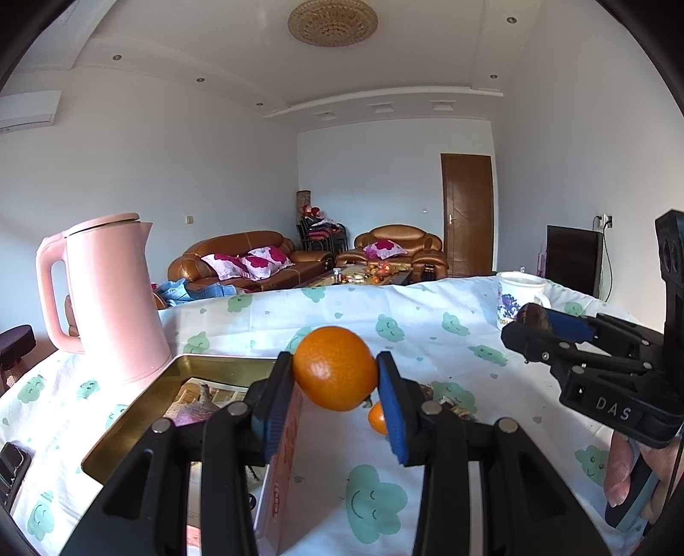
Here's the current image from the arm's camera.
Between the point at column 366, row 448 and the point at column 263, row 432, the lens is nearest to the point at column 263, row 432.
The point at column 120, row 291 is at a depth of 24 centimeters.
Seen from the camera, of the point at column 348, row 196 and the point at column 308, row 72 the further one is the point at column 348, row 196.
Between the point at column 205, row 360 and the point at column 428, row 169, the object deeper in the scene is the point at column 428, row 169.
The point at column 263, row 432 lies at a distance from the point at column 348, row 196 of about 465 centimeters.
